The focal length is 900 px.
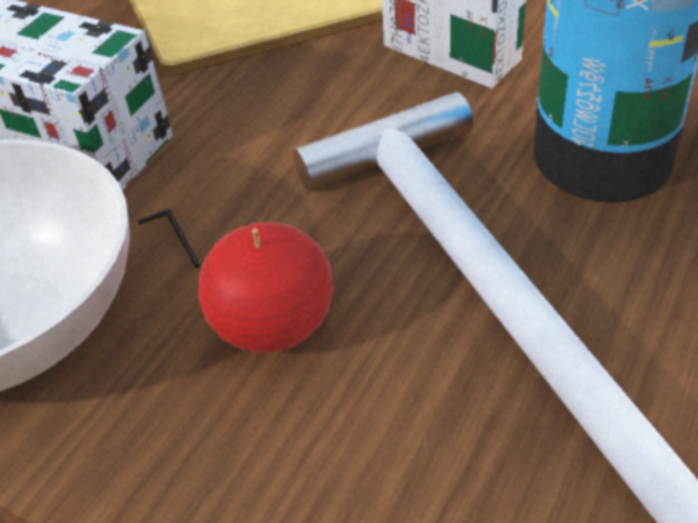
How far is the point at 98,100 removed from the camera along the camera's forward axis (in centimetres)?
51.0

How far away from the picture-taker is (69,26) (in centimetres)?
53.4

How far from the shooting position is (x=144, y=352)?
1.551 feet

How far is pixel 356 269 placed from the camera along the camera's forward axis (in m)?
0.498
